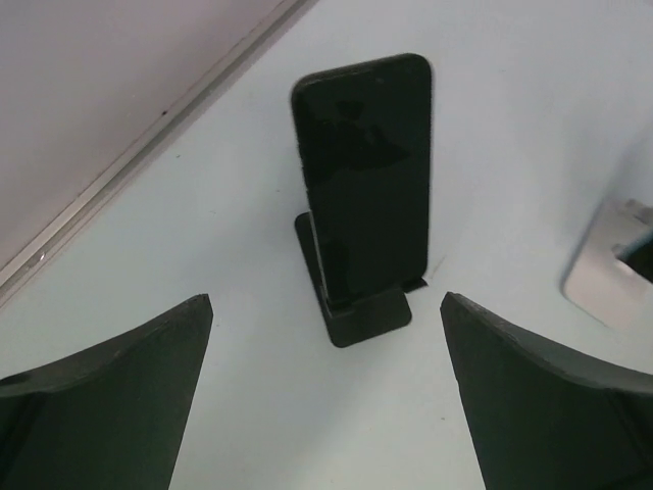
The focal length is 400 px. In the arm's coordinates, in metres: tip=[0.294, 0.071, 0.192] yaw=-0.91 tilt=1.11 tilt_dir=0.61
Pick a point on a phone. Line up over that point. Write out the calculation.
Phone: at (361, 116)
Where the gripper would land: (303, 320)
Offset right in the image ~ 0.021 m
Offset up in the image ~ 0.091 m
Image right, in the arm's axes = (cos(yaw), sin(yaw)) = (cos(-0.91), sin(-0.91)) = (0.614, -0.790)
Image up, in the arm's axes = (-sin(yaw), cos(yaw)) = (0.790, 0.614)
Move = offset right * image right + offset up * image up = 0.021 * (0.614, -0.790) + 0.091 * (0.790, 0.614) = (0.085, 0.039) m
Goal = tip + move = (0.294, 0.071) + (0.085, 0.039) = (0.379, 0.110) m
Length of the move = sqrt(0.085**2 + 0.039**2) = 0.094 m
Already lined up (within 0.02 m)? 0.094 >= 0.02, so no
